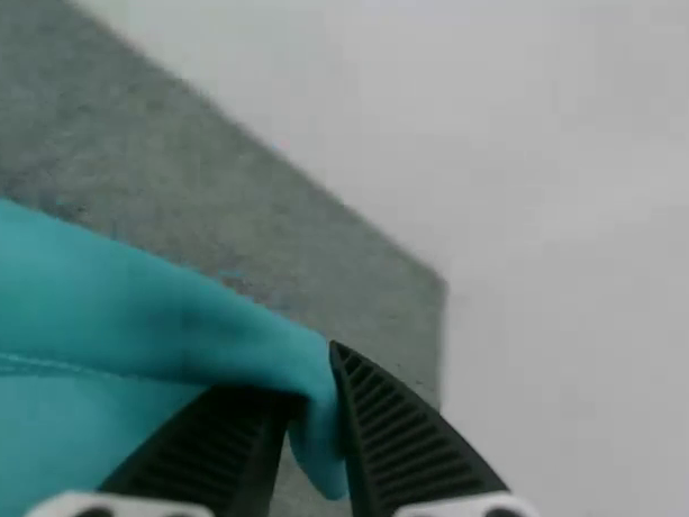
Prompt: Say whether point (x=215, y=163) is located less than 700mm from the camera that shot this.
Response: Yes.

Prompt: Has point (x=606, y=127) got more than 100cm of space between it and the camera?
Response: No.

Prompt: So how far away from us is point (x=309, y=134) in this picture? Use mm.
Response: Roughly 540mm.

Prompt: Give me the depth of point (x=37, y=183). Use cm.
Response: Roughly 37.4cm.

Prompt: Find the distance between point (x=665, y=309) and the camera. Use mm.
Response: Roughly 435mm.

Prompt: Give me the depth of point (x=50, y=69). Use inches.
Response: Roughly 16.1in.

